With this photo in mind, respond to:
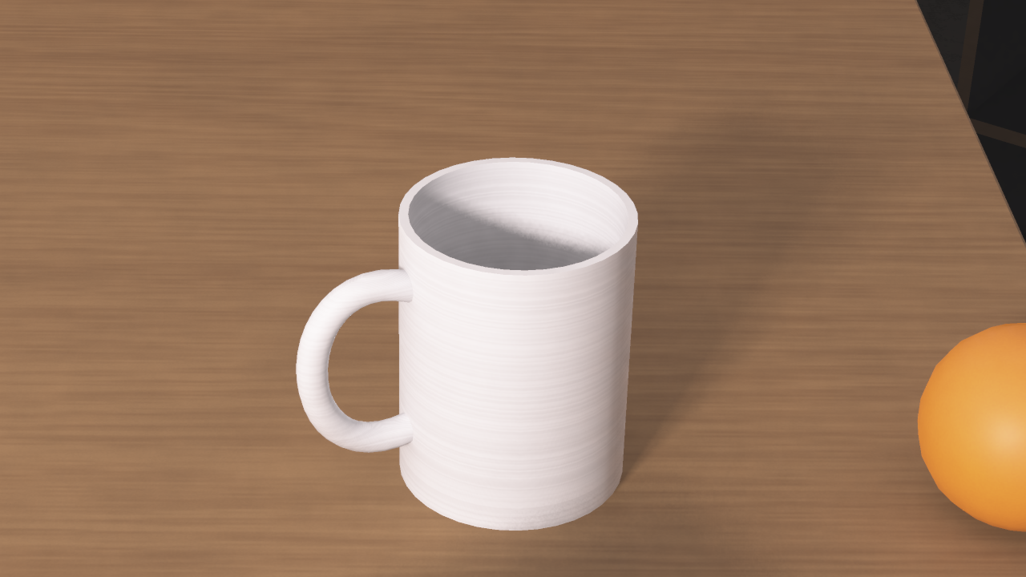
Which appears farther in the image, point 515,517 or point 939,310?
point 939,310

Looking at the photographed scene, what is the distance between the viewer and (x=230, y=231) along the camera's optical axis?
85.7 cm

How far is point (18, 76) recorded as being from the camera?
3.188ft

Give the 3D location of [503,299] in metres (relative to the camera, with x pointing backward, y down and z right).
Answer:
(-0.651, 0.003, -0.003)

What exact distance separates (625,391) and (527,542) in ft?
0.193

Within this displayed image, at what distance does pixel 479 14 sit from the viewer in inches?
41.04

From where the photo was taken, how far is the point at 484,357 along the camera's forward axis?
26.12 inches

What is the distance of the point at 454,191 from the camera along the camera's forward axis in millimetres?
706

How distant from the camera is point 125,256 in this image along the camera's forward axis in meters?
0.839

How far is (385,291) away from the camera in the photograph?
667 mm

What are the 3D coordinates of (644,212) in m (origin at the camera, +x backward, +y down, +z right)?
(-0.878, -0.031, 0.054)

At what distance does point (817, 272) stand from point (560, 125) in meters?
0.156

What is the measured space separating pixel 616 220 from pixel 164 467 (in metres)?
0.173

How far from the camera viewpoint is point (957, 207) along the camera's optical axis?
888 millimetres

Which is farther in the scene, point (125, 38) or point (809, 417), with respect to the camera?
point (125, 38)

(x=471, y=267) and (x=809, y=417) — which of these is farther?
(x=809, y=417)

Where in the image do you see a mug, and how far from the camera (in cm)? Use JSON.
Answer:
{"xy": [498, 343], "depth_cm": 66.0}

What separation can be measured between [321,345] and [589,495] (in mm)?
104
